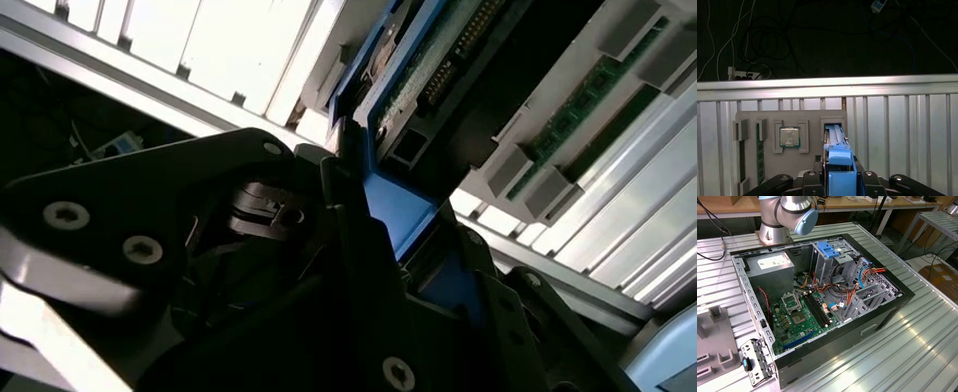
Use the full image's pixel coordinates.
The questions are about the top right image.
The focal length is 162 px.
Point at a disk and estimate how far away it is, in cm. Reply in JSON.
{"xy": [835, 141], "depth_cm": 18.1}
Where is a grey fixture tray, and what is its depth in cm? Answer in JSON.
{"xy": [811, 119], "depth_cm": 29.6}
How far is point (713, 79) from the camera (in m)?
1.16
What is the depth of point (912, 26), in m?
1.14
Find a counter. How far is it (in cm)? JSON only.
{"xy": [892, 135], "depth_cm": 30.8}
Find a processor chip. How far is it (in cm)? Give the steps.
Pixel: (789, 136)
Endpoints: (790, 126), (790, 147)
Size in pixels = 147 - 126 = 21 px
True size ~ 3.7 cm
Depth = focal length * true size / size in pixels = 162 * 3.7 / 21 = 28.5 cm
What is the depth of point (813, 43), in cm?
114.2
